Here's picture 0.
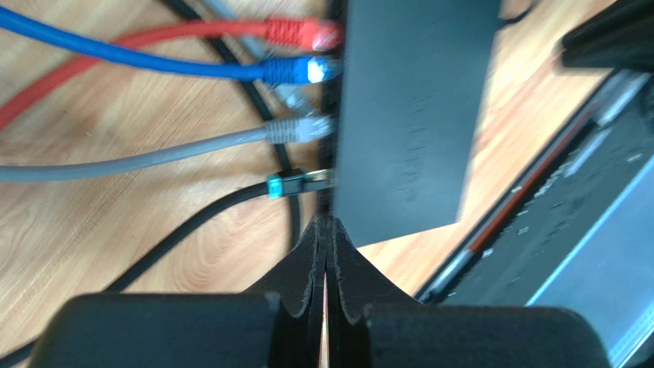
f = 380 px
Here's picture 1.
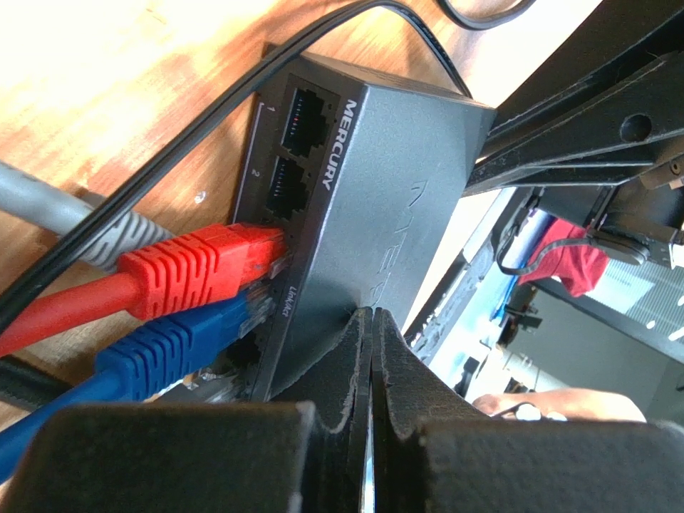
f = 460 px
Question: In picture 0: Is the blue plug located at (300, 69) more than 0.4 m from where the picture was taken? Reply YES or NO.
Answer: NO

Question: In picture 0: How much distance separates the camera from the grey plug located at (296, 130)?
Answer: The camera is separated from the grey plug located at (296, 130) by 0.187 m.

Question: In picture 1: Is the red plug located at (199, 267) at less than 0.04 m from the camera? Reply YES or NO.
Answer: NO

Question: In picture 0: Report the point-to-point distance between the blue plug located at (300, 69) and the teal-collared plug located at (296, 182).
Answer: distance from the blue plug located at (300, 69) to the teal-collared plug located at (296, 182) is roughly 0.059 m

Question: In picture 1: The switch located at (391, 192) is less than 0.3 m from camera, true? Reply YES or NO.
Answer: YES

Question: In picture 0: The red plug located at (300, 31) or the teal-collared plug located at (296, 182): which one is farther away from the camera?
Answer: Depth comparison of the red plug located at (300, 31) and the teal-collared plug located at (296, 182): the farther is the teal-collared plug.

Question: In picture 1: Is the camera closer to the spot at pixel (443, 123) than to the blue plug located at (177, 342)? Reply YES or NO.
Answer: NO

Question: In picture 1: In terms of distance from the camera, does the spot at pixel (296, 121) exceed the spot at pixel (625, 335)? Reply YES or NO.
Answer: NO

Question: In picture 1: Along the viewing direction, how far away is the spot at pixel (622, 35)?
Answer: The range from the camera to the spot at pixel (622, 35) is 0.129 m.

